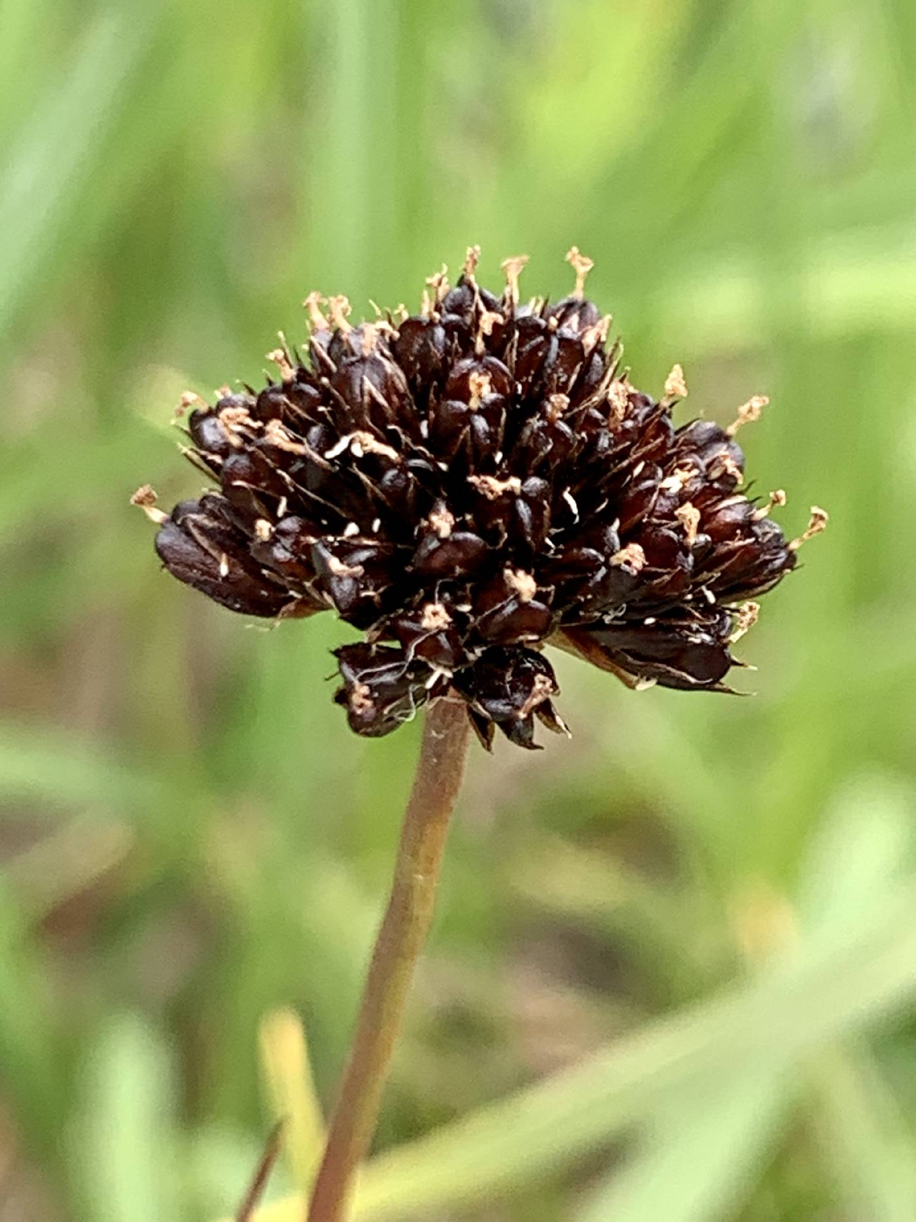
Operator: I'm trying to figure out if the blade of grass at x=293, y=1093 or the dark brown seed capsule is closer to the camera. Which?
Robot: dark brown seed capsule
Operator: Give your best guess for how wide the dark brown seed capsule is. Measure in centimetres. Just the number.
Robot: 1.4
